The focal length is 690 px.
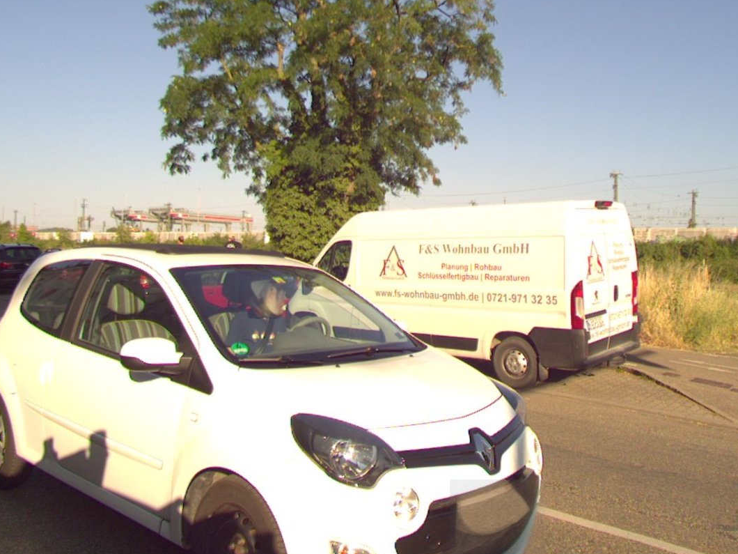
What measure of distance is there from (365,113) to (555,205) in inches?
581

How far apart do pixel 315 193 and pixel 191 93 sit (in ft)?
15.6

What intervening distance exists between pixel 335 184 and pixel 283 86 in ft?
10.6

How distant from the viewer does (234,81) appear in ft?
74.3

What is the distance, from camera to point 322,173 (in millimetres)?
21608

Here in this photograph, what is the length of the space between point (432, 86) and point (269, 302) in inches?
724

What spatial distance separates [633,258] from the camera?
992 cm

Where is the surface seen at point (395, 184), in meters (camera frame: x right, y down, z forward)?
(0.88, -2.97, 22.72)

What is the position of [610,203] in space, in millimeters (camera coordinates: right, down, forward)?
(3272, -968, 9304)

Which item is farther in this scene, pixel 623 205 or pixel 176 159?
pixel 176 159

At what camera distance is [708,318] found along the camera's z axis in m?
13.0

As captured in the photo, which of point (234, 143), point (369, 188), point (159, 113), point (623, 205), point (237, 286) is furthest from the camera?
point (234, 143)

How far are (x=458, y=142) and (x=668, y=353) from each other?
38.1 ft

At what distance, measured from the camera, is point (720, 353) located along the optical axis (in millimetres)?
12030

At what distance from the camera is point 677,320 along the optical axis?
12.8m

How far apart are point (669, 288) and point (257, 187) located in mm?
14430

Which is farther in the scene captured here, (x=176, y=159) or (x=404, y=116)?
(x=176, y=159)

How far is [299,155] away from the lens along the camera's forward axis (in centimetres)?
1995

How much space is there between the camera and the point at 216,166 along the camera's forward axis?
2257 centimetres

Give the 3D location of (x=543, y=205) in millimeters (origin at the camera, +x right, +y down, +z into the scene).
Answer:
(2281, -915, 8996)

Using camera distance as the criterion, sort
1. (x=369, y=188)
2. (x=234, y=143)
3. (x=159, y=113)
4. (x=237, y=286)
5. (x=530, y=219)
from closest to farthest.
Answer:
(x=237, y=286), (x=530, y=219), (x=159, y=113), (x=369, y=188), (x=234, y=143)

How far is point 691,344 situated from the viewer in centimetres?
1252

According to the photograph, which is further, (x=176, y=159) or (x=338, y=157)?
(x=176, y=159)
